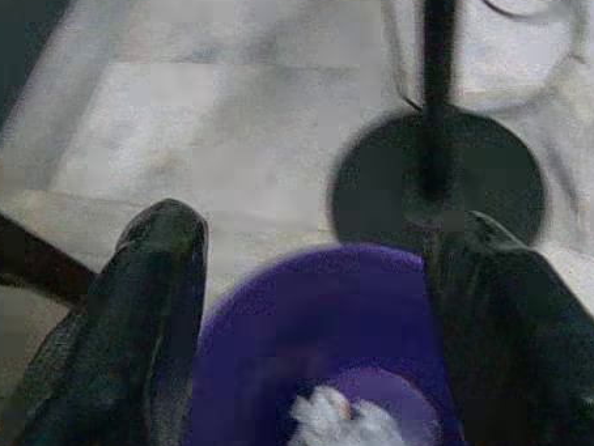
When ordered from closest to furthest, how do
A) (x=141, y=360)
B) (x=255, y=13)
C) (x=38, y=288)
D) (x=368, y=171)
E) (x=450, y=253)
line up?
(x=141, y=360)
(x=450, y=253)
(x=38, y=288)
(x=368, y=171)
(x=255, y=13)

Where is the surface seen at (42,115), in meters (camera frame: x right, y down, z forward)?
(-0.466, -0.196, 0.953)

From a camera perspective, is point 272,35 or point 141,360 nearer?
point 141,360

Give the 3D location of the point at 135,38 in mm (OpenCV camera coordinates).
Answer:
(-304, -346, 983)

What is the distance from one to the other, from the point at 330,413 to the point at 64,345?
58.6cm

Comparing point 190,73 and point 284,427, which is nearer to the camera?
point 284,427

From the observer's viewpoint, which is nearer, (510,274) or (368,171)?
(510,274)

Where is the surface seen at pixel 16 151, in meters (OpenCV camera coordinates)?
(-0.502, -0.128, 0.931)

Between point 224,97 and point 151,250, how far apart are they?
841 millimetres

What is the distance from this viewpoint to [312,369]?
0.595m

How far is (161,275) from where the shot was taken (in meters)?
0.070

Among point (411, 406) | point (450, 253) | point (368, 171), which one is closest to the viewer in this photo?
point (450, 253)

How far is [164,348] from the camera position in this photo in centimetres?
6.5

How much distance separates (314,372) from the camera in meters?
0.604

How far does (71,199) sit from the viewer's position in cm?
86.4

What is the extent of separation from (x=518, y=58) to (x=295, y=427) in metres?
0.615

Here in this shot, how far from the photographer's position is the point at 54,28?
1014 mm

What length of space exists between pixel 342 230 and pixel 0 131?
0.647 metres

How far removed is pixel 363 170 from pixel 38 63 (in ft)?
2.189

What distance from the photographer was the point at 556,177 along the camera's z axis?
0.721 meters

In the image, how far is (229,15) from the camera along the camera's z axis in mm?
954

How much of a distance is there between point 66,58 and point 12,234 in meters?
0.695

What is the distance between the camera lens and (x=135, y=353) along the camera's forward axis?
2.36 inches
